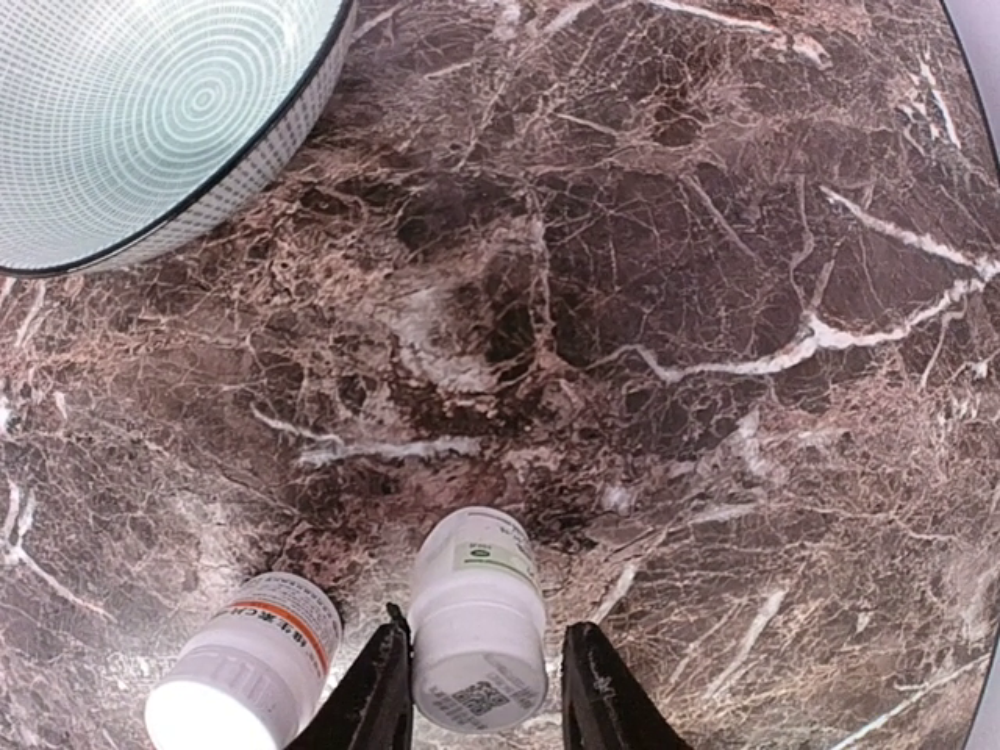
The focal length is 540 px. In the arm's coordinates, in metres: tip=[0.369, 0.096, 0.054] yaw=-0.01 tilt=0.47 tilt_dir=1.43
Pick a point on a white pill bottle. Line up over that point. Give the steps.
White pill bottle: at (477, 610)
Spot straight below the gripper: (487, 647)
Error right in the image ≈ -0.001 m
Error up in the image ≈ 0.009 m
Image right, in the arm's axes = (cos(yaw), sin(yaw)) = (cos(-0.01), sin(-0.01)) = (1.000, -0.010)
Image up, in the arm's axes = (-sin(yaw), cos(yaw)) = (0.010, 1.000)
Move = error right × image right + error up × image up = -0.001 × (1.000, -0.010) + 0.009 × (0.010, 1.000) = (-0.001, 0.009) m
New position = tip + move = (0.369, 0.096) + (-0.001, 0.009) = (0.368, 0.105) m
Length of the move = √((-0.001)² + 0.009²) = 0.009 m
Lined up before the move (within 0.02 m)? 0.009 < 0.02, so yes
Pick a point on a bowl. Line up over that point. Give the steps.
Bowl: at (153, 113)
Spot straight below the gripper: (487, 647)
Error right in the image ≈ -0.090 m
Error up in the image ≈ 0.125 m
Image right, in the arm's axes = (cos(yaw), sin(yaw)) = (cos(-0.01), sin(-0.01)) = (1.000, -0.010)
Image up, in the arm's axes = (-sin(yaw), cos(yaw)) = (0.010, 1.000)
Move = error right × image right + error up × image up = -0.090 × (1.000, -0.010) + 0.125 × (0.010, 1.000) = (-0.089, 0.126) m
New position = tip + move = (0.369, 0.096) + (-0.089, 0.126) = (0.280, 0.222) m
Length of the move = √((-0.089)² + 0.126²) = 0.154 m
Lined up before the move (within 0.02 m)? 0.154 ≥ 0.02, so no
